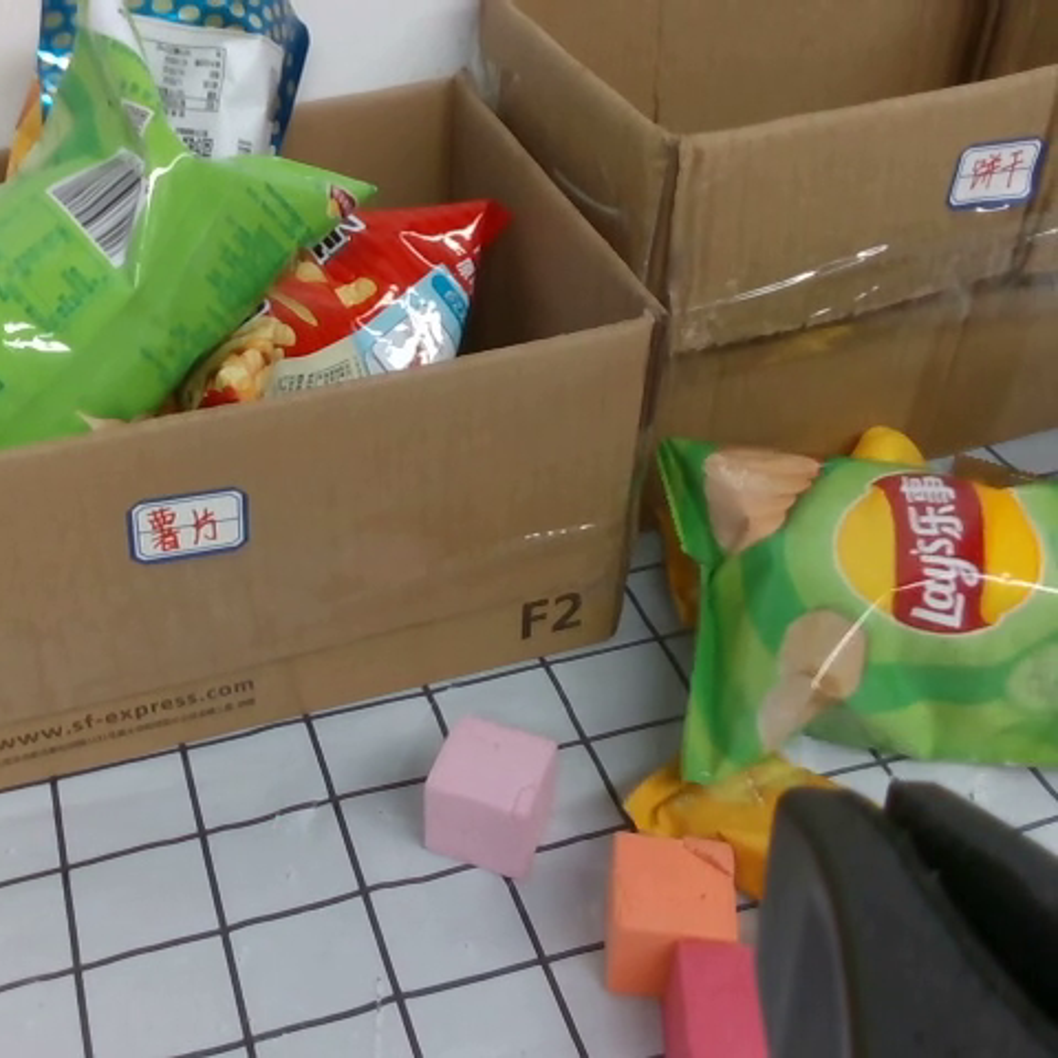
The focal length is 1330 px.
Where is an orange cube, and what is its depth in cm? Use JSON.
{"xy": [673, 887], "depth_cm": 40.5}
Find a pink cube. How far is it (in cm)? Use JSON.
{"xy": [492, 776], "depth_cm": 43.9}
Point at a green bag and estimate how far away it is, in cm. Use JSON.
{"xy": [878, 596], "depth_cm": 43.6}
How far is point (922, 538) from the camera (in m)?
0.440
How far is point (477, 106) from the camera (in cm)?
55.9
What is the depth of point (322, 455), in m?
0.420
